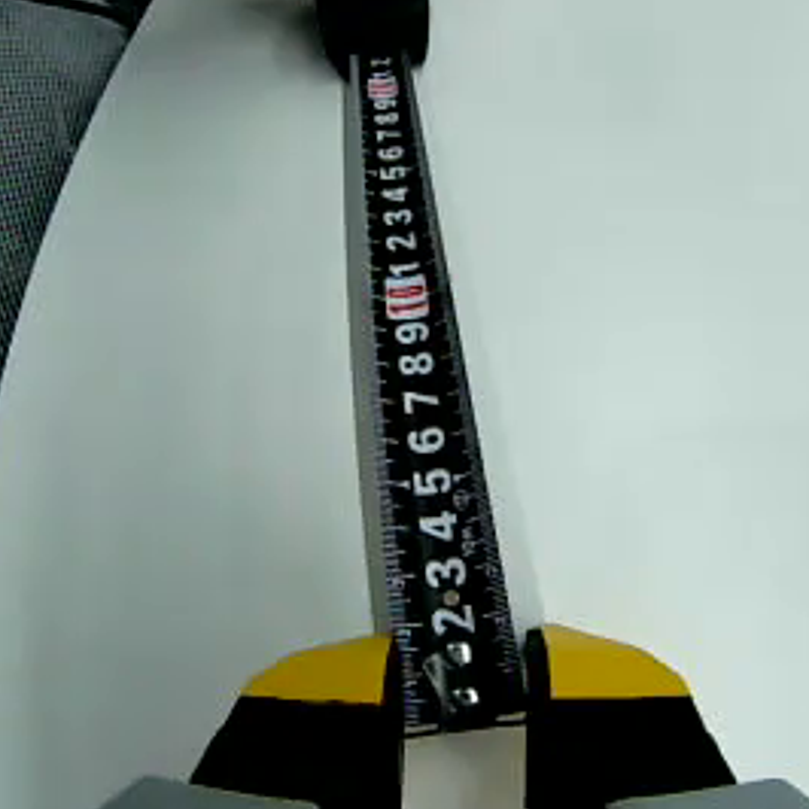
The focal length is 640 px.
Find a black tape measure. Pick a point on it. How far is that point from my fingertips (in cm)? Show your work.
Where the fingertips would meet: pixel (485, 609), depth ≈ 12.5 cm
Black tape measure: pixel (454, 637), depth ≈ 11.5 cm
Ahead = object depth - fingertip depth = 11.5 - 12.5 = -1.0 cm
Right of the fingertips ≈ -0.6 cm
Down from the fingertips ≈ 0.1 cm
Straight-line distance = sqrt(ahead^2 + right^2 + down^2) = sqrt((-1.0)^2 + (-0.6)^2 + 0.1^2) = 1.2 cm
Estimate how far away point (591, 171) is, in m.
0.21
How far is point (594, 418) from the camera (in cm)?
15.7
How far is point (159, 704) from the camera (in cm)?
11.7
